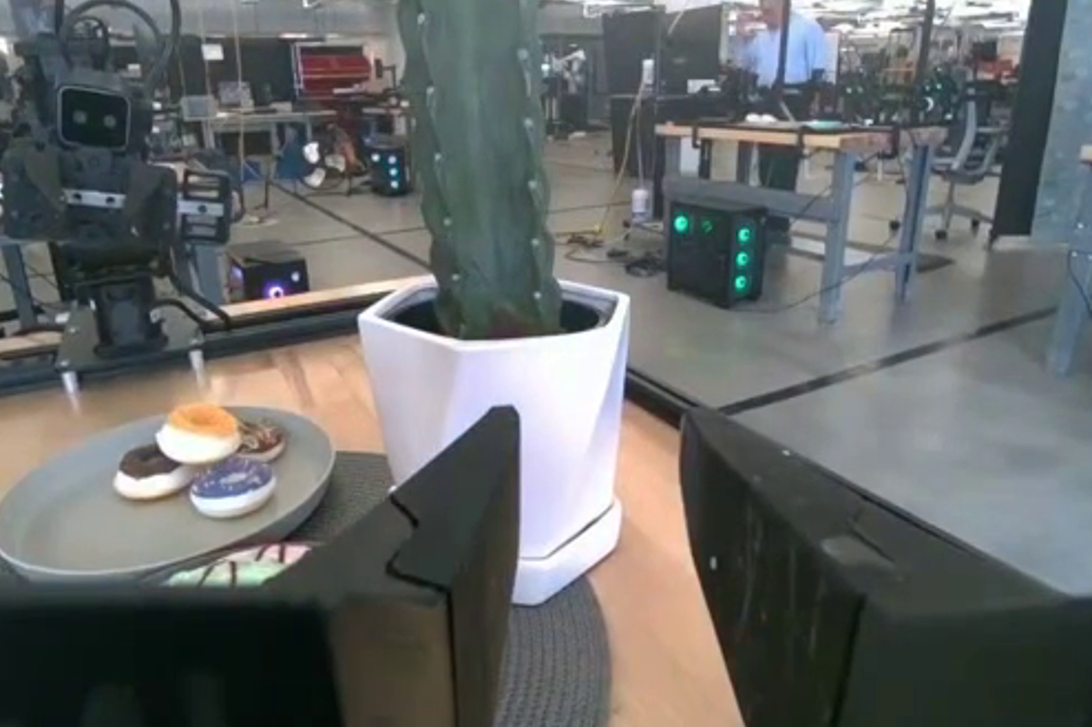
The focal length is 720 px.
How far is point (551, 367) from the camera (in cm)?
31.9
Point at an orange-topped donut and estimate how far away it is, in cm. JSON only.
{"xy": [202, 420], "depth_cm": 46.9}
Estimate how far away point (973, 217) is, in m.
4.707
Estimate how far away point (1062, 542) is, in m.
1.898
